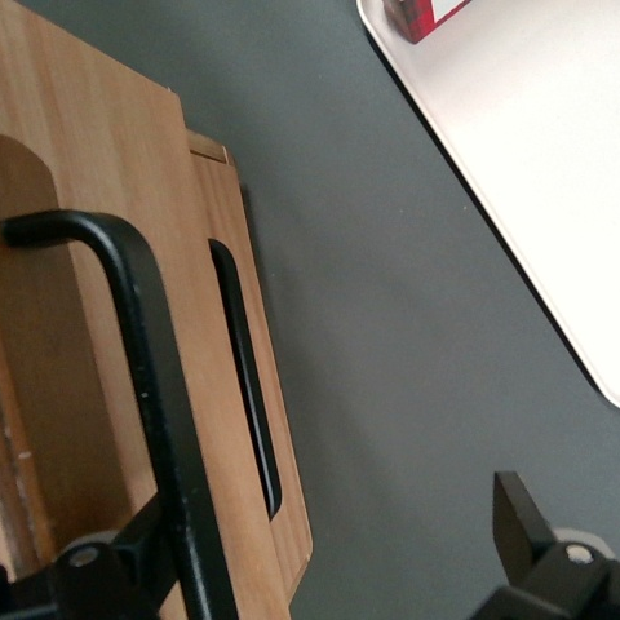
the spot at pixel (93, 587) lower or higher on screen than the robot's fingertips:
lower
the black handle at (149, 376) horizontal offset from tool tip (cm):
left by 4.3
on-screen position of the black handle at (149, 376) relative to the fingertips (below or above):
above
